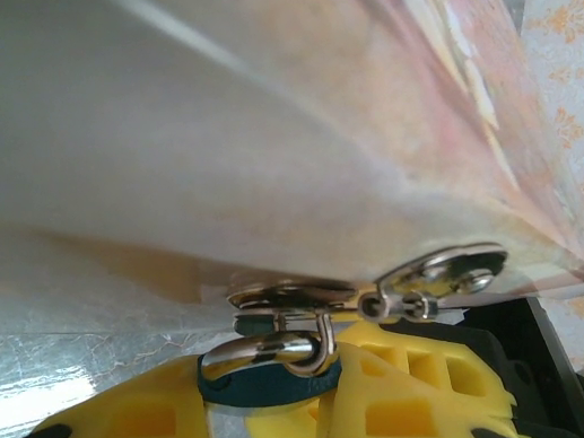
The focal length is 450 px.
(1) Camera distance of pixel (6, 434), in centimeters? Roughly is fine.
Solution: about 15 cm
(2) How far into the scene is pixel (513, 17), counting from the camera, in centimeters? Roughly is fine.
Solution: about 50 cm
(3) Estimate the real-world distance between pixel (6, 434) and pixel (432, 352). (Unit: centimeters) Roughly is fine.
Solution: about 15 cm
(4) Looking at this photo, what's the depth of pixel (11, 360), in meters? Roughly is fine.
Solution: about 0.15 m
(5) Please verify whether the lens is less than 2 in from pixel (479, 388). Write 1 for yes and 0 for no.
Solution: 0
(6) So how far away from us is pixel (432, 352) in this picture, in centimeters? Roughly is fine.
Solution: about 12 cm
